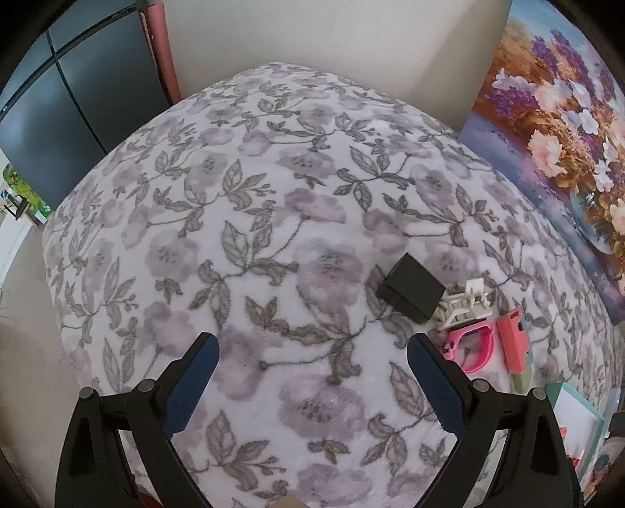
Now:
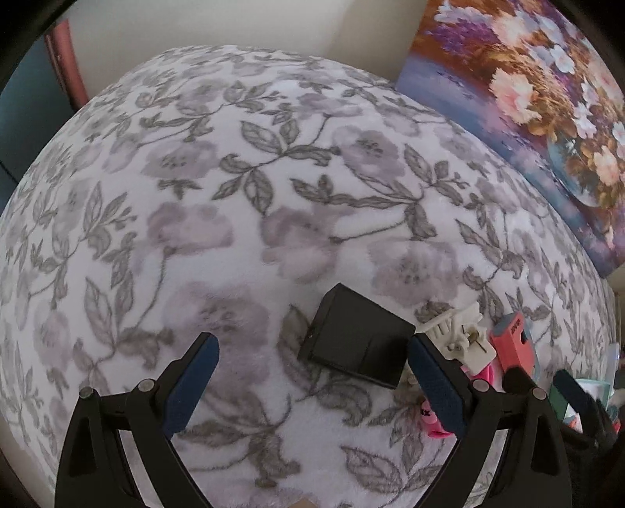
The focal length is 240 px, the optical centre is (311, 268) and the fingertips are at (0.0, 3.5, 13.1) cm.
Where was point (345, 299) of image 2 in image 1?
[411, 260]
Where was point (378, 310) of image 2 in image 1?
[427, 271]
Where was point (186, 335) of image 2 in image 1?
[309, 269]
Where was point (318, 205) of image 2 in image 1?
[398, 213]
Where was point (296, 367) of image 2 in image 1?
[373, 300]
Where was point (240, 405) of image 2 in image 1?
[334, 317]
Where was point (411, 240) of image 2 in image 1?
[451, 245]
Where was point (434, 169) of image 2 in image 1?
[475, 204]
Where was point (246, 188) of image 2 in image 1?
[355, 192]
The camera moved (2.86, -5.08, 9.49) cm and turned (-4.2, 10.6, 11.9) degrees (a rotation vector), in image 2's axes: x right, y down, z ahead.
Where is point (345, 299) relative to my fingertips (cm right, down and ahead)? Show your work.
In image 1: (411, 260)
Lens distortion: small
Without the rotation = (411, 260) rotated by (4.2, -10.6, -11.9) degrees = (358, 228)
Disparity in y = 228 - 299 = -71 px
Pixels from centre = 228 - 268 = -40 px
Depth = (focal length * move down - pixels from centre * move ahead) / disparity = (240 * (-5.08) - (-40) * 9.49) / (-71) = (-1219.2 - (-379.6)) / (-71) = -839.6 / (-71) = 11.8 cm
Right of the camera = (x - centre x) * depth / focal length = (345 - 311) * 11.8 / 240 = 1.7 cm
Down from the camera = (y - centre y) * depth / focal length = (299 - 268) * 11.8 / 240 = 1.5 cm
Offset = (right, down, depth) - fingertips = (1.7, 1.5, 11.8) - (0.0, 3.5, 13.1) = (1.7, -2.0, -1.3) cm
Between the fingers? no
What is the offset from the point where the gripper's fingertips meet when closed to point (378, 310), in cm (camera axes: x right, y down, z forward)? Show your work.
In image 1: (427, 271)
Lens distortion: small
Without the rotation = (427, 271) rotated by (4.2, -10.6, -11.9) degrees = (373, 236)
Disparity in y = 236 - 310 = -74 px
Pixels from centre = 236 - 268 = -32 px
Depth = (focal length * move down - pixels from centre * move ahead) / disparity = (240 * (-5.08) - (-32) * 9.49) / (-74) = (-1219.2 - (-303.68)) / (-74) = -915.52 / (-74) = 12.4 cm
Right of the camera = (x - centre x) * depth / focal length = (378 - 311) * 12.4 / 240 = 3.5 cm
Down from the camera = (y - centre y) * depth / focal length = (310 - 268) * 12.4 / 240 = 2.2 cm
Offset = (right, down, depth) - fingertips = (3.5, 2.2, 12.4) - (0.0, 3.5, 13.1) = (3.5, -1.3, -0.7) cm
Between the fingers? maybe
